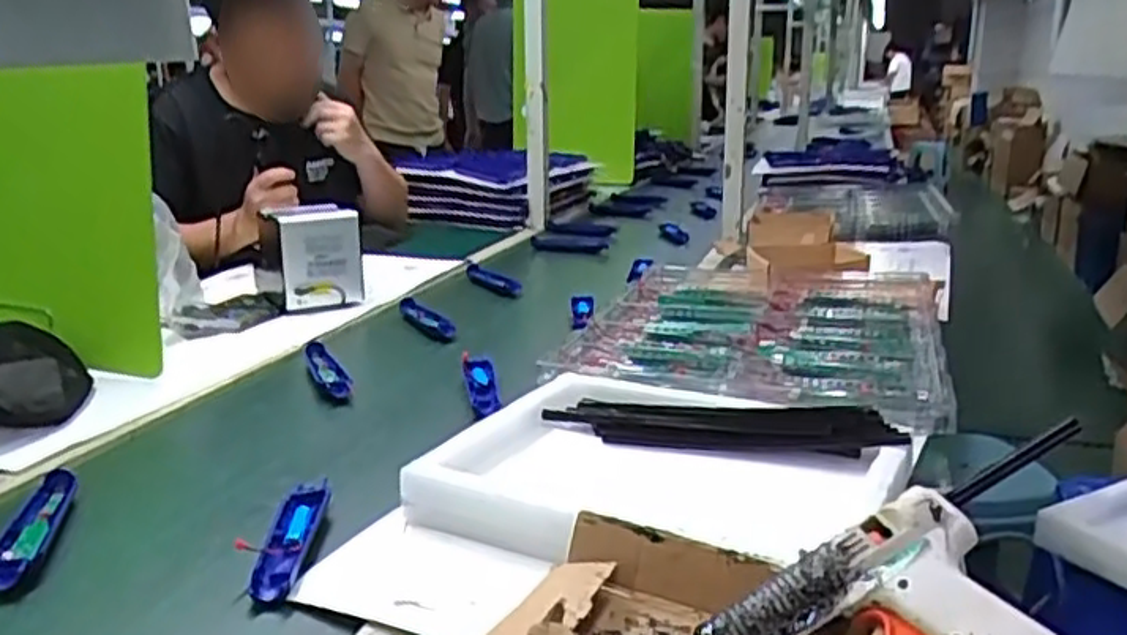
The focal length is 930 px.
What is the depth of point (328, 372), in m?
1.121
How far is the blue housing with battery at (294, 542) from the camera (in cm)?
73.5
